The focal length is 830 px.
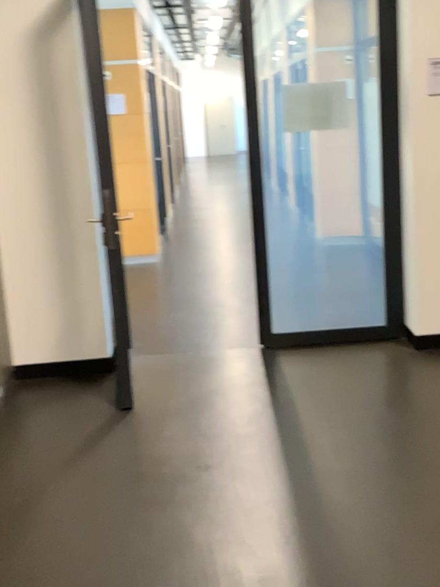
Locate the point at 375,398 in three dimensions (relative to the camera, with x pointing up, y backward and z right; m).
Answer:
(-0.56, -4.43, 0.84)

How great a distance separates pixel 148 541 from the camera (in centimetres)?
316

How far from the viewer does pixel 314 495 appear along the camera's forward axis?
3.42 meters

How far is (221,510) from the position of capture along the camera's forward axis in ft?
11.0

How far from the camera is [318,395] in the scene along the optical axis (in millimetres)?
4535

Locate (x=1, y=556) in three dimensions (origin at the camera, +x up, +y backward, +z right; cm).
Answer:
(-97, -313, -80)

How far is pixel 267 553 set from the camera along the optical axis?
3015mm

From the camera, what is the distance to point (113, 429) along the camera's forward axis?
14.0ft

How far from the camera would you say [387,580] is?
9.18ft

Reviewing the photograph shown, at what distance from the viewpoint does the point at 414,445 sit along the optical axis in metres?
3.83

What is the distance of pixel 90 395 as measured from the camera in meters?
4.80
